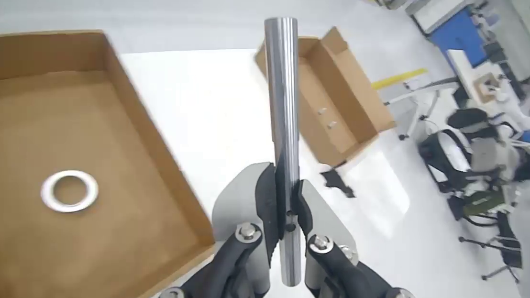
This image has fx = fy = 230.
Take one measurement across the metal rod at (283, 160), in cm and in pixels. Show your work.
Real size ~ 15.3 cm
Opposite edges: (280, 17), (287, 285)
Size in pixels = sqrt((287 - 280)**2 + (285 - 17)**2) = 268 px
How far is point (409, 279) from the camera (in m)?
1.714
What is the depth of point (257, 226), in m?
0.094
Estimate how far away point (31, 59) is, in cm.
26.4
